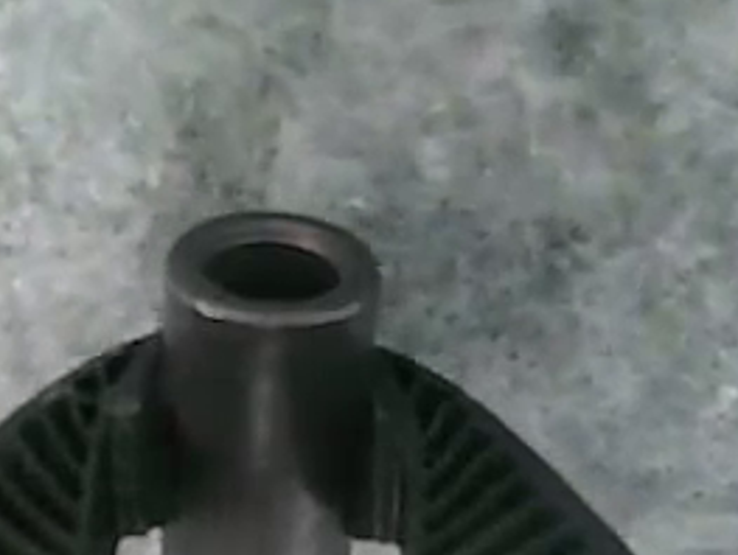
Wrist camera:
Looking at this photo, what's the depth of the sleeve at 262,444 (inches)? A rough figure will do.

4 inches.

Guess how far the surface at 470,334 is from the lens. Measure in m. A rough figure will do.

0.13 metres.

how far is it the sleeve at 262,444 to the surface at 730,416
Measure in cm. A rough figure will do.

5 centimetres.

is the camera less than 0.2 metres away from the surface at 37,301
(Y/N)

Y.

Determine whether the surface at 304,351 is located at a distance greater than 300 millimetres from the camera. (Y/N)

N.

